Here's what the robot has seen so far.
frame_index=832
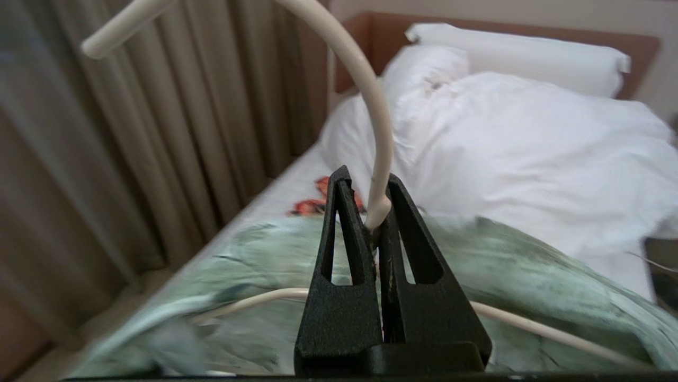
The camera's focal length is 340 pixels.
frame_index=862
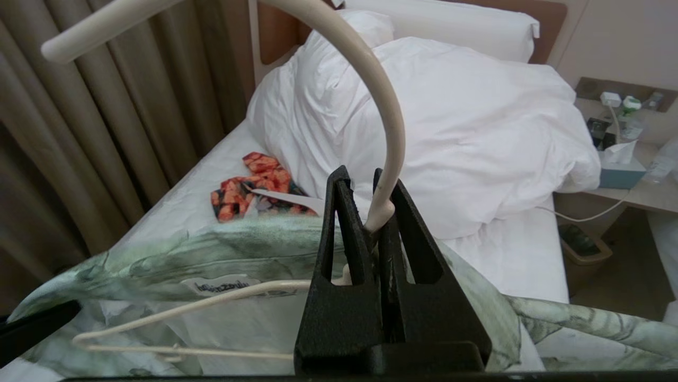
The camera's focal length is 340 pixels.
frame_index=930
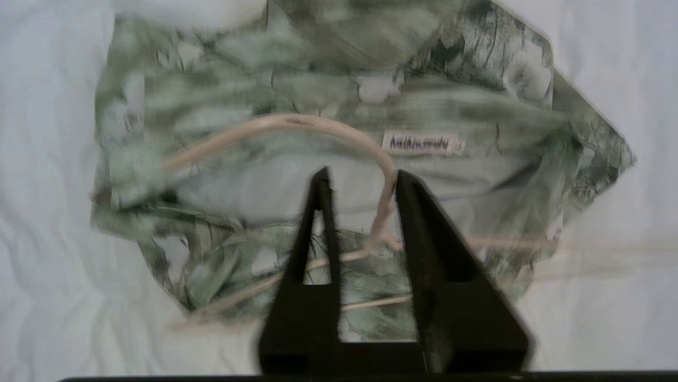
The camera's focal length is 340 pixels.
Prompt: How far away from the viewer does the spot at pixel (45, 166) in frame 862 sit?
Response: 1.32 m

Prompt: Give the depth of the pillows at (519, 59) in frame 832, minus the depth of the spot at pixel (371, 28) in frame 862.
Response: 0.21 m

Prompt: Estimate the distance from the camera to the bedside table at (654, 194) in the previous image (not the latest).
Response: 1.22 m

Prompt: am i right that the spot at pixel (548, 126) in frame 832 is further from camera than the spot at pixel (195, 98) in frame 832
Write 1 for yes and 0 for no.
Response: 0

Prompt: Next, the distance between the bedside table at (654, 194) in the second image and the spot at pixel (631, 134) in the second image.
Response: 0.30 m

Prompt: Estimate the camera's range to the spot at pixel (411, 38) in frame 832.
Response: 1.48 m

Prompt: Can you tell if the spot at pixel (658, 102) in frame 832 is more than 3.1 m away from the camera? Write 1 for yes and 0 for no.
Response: 0

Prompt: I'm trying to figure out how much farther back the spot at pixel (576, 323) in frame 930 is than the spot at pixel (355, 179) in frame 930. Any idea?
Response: 0.04 m

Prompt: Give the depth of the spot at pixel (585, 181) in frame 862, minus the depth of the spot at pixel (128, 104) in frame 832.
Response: -0.33 m

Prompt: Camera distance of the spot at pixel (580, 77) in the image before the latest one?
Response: 1.40 m

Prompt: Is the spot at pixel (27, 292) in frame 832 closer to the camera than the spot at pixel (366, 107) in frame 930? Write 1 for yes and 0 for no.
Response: 0

